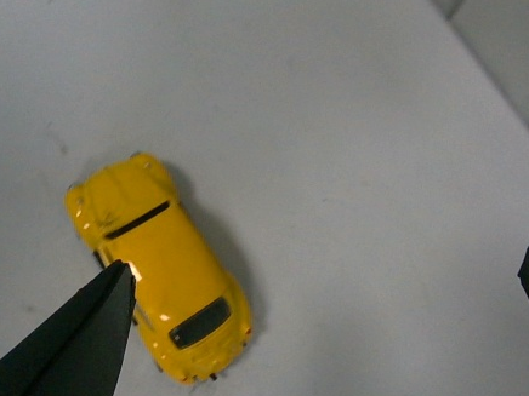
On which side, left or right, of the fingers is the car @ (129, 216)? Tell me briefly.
I'm going with left.
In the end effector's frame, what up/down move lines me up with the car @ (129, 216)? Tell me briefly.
Go 0.069 m down.
